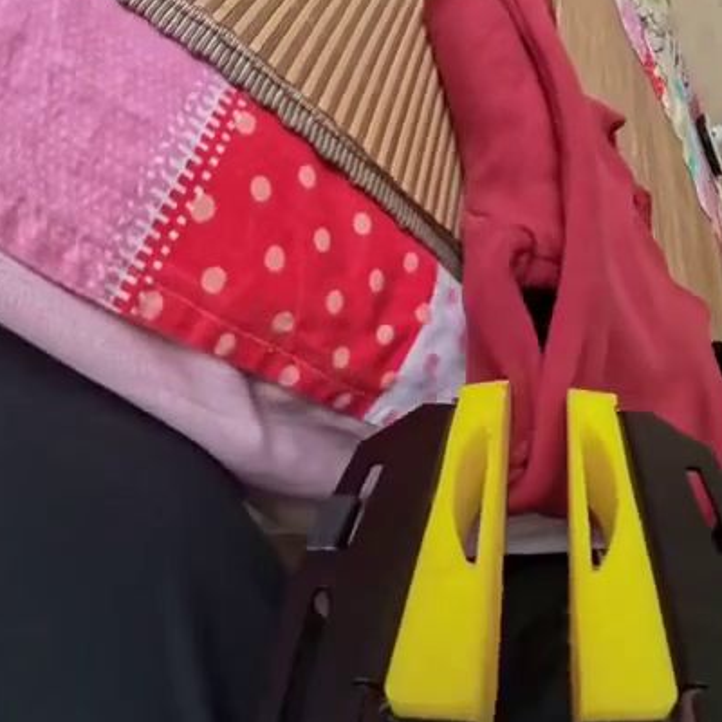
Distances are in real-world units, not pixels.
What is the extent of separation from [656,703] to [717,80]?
2.322 m

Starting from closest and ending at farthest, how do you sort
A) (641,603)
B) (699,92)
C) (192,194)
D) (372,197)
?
(641,603), (192,194), (372,197), (699,92)

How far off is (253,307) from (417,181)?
10.6cm

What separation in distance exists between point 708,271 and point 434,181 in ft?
3.469

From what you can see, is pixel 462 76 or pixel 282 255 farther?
pixel 462 76

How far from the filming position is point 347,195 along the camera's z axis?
0.690ft

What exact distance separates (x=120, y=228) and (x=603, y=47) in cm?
77.1

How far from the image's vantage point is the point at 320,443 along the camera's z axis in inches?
9.69

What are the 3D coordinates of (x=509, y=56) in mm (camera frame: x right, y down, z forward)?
(68, -166, 243)

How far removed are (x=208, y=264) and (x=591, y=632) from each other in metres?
0.161

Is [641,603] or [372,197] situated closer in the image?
[641,603]

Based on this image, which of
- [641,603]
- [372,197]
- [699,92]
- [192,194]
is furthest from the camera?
[699,92]

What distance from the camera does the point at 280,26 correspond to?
0.627 feet

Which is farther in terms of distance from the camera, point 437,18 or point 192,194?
point 437,18

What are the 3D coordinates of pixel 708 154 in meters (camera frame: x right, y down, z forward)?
(1.224, -0.820, 1.512)

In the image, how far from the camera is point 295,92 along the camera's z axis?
19.2cm

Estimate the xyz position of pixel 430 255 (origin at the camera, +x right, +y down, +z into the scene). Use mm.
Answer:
(32, -51, 244)

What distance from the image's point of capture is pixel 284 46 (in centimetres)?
19.1

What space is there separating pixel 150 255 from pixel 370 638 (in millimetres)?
141

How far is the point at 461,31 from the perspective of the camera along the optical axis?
24.8 centimetres

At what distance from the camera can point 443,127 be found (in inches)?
10.51

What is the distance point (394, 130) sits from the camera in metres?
0.234

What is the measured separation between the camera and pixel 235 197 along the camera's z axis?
0.178 meters
